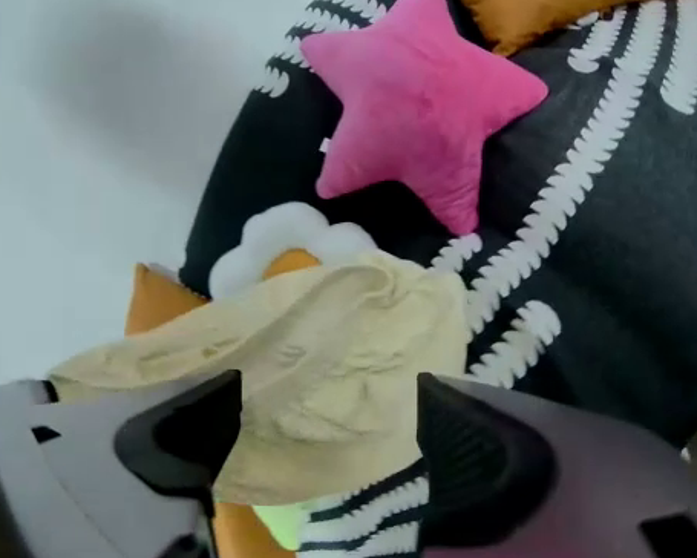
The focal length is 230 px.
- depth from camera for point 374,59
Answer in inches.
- About 8.1 inches from the camera.
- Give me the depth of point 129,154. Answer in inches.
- 11.4 inches.
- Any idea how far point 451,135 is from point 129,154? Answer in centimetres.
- ~54.4 centimetres
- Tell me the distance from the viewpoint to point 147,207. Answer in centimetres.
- Roughly 36.1 centimetres from the viewpoint.
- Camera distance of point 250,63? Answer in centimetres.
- Somewhere near 29.0 centimetres.
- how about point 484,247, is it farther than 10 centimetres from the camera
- Yes
